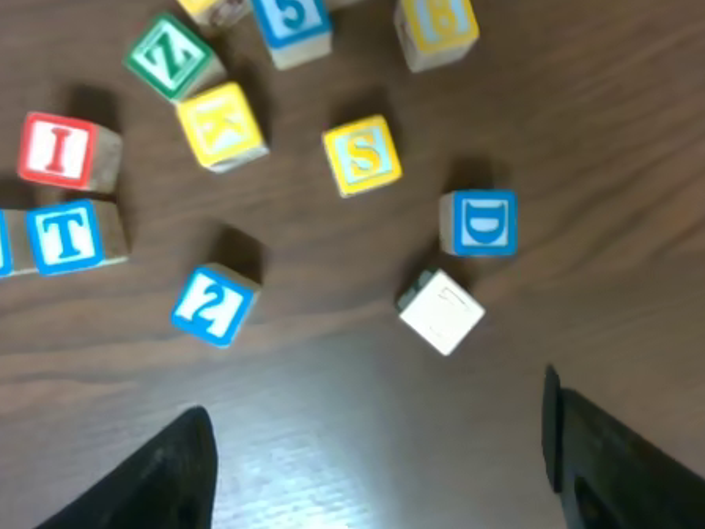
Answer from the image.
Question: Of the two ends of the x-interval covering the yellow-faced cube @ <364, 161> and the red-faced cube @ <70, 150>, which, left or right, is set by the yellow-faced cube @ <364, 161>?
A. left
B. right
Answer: B.

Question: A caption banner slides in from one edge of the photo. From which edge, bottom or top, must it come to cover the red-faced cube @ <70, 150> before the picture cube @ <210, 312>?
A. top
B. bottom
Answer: A.

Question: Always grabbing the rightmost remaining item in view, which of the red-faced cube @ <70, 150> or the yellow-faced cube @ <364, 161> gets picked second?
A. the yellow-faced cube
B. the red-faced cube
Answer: B.

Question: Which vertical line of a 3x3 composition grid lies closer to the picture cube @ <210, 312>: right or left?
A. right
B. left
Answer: B.

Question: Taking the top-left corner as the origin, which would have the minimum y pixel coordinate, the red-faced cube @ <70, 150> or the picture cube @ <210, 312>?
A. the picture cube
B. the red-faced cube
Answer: B.

